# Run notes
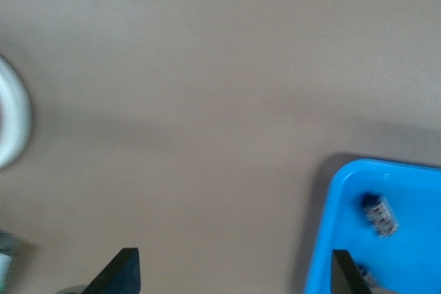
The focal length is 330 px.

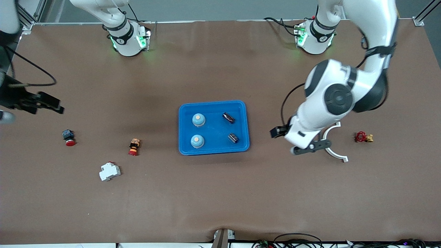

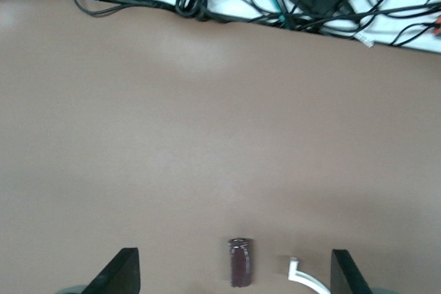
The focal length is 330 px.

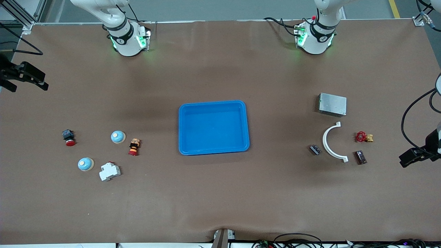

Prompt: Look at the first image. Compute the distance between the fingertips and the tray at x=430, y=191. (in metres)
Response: 0.342 metres, roughly.

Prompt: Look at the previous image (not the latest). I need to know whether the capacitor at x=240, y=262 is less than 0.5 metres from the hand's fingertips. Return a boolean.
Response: true

